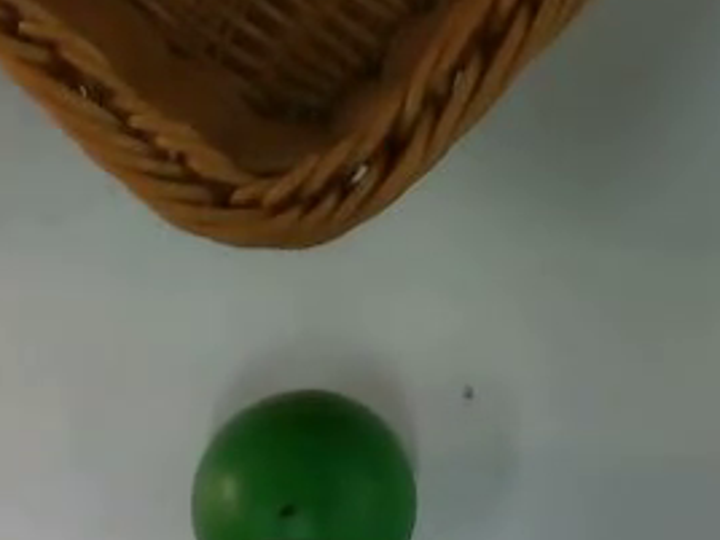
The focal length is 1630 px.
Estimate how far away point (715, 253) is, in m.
0.345
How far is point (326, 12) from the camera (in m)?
0.344
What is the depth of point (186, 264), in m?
0.351
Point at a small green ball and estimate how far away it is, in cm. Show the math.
Position in the image: (304, 495)
Edge pixels: (198, 471), (414, 514)
Apparent span = √((414 − 198)² + (514 − 471)²) = 220 px
Actual span ≈ 4.2 cm
Distance = focal length × actual span / apparent span = 1630 × 4.2 / 220 = 31.1 cm
